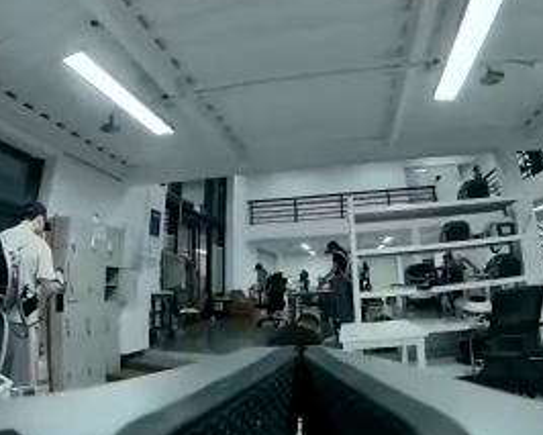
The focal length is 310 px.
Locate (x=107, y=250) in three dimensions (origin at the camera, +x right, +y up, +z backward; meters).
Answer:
(-2.118, -0.433, -3.810)

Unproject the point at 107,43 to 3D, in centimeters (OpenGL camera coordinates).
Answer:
(-137.9, 139.4, -220.3)

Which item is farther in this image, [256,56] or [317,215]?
[317,215]

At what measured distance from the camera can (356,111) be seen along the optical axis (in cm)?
326.0

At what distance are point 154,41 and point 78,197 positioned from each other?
2652 millimetres

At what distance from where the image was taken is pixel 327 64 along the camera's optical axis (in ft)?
8.200

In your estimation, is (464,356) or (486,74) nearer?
(486,74)

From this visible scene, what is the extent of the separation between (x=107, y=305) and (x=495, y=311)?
419.1cm

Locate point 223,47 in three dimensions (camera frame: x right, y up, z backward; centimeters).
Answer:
(-41.4, 137.6, -232.6)

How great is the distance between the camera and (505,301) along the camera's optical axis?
78.54 inches

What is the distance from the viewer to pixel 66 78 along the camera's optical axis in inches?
102.40

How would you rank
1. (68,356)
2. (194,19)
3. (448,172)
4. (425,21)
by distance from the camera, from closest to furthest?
(425,21)
(194,19)
(68,356)
(448,172)

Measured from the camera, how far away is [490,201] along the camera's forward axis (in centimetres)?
282.8

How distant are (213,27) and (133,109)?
101.4 centimetres

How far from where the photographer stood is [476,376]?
1.716 metres

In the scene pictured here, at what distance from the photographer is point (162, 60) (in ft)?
7.663

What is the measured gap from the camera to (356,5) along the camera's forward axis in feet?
6.033

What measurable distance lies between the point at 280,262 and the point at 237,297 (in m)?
0.934

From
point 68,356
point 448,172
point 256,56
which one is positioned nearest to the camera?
point 256,56

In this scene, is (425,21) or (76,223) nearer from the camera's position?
(425,21)

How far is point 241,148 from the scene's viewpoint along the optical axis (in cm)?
423.7

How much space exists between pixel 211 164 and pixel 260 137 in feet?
2.929

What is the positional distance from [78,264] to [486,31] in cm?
435.4
